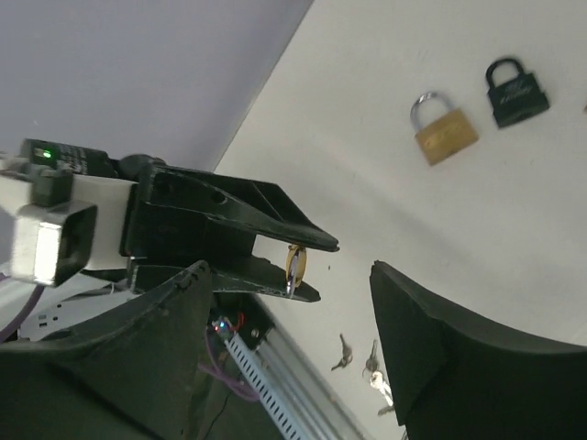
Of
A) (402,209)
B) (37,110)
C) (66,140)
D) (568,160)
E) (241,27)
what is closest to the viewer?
(568,160)

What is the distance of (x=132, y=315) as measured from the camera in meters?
0.09

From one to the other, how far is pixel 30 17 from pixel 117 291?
1.317 ft

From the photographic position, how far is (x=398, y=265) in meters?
0.50

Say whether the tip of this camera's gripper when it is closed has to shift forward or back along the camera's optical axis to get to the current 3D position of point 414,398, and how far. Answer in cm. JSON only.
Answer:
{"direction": "back", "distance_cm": 5.6}

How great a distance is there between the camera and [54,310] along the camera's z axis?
452mm

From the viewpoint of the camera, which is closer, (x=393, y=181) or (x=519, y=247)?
(x=519, y=247)

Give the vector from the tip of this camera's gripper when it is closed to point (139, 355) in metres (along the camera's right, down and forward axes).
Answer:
(-0.032, 0.011, -0.073)

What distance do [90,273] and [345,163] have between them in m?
0.39

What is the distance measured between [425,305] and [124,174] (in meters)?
0.28

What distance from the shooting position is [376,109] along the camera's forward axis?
0.56 meters

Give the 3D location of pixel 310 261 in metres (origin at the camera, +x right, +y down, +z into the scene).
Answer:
(0.026, 0.065, 0.591)

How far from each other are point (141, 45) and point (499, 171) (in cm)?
59.3

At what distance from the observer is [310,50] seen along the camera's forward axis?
2.150ft

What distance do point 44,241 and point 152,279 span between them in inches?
2.62

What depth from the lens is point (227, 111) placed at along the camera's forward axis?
79.3 cm

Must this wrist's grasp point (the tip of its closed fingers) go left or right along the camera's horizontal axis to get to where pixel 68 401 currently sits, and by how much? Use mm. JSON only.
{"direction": "left", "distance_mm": 35}

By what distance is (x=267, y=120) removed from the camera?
0.69 meters

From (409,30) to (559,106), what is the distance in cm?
24.4

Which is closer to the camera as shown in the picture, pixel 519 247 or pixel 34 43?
pixel 519 247

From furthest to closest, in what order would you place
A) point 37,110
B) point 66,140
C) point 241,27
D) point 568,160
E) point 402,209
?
1. point 241,27
2. point 66,140
3. point 37,110
4. point 402,209
5. point 568,160

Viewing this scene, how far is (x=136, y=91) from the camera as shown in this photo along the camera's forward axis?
2.114ft

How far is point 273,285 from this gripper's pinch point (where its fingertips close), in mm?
93

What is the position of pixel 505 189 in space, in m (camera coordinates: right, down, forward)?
(0.261, -0.041, 0.438)

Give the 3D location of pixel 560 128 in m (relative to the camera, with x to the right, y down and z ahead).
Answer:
(0.311, -0.110, 0.413)

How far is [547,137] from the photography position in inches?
16.52
